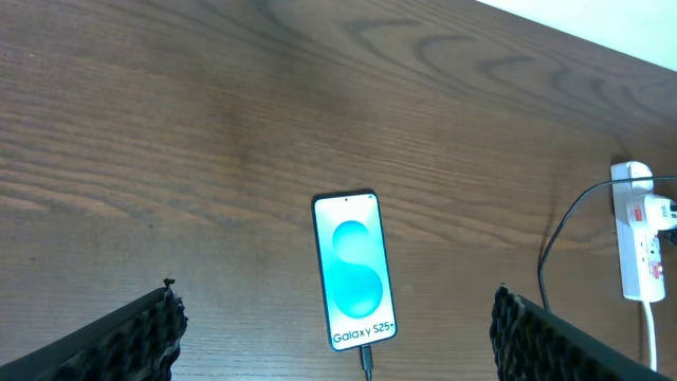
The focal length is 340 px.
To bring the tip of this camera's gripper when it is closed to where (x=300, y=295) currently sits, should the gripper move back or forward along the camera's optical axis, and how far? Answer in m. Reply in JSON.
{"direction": "forward", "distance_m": 0.252}

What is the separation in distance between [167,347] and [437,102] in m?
0.420

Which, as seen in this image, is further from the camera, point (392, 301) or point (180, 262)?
point (392, 301)

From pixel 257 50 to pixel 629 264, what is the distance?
0.588 m

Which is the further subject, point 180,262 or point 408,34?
point 408,34

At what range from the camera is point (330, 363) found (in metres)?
0.347

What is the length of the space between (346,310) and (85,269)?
239 millimetres

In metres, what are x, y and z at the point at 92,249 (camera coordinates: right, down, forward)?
(-0.216, 0.051, 0.295)

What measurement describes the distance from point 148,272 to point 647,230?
0.652m

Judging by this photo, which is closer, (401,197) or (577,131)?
(401,197)

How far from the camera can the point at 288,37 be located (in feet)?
1.268

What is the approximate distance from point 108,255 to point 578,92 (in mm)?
662

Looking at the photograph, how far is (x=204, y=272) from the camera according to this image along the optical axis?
1.055 ft

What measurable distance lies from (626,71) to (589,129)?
16.5cm

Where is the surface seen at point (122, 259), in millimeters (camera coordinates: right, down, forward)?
(-194, 61, 301)

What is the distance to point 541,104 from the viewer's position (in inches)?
19.94

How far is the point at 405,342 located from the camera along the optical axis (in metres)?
0.377

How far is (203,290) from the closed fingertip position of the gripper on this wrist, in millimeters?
264

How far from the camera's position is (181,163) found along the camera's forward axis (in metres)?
0.329

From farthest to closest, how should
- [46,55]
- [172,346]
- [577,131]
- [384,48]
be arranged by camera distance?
[577,131]
[384,48]
[46,55]
[172,346]

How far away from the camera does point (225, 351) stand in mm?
317

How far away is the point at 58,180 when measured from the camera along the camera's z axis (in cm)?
29.4

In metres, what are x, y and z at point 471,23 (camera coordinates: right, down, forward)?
(0.184, -0.237, 0.484)

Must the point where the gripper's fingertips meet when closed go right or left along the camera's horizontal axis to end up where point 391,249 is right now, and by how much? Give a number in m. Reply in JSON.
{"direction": "right", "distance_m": 0.058}

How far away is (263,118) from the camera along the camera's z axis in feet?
1.191

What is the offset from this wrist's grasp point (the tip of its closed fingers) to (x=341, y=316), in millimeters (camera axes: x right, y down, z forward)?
(1, 95, 256)

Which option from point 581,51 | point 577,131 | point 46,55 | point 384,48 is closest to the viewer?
point 46,55
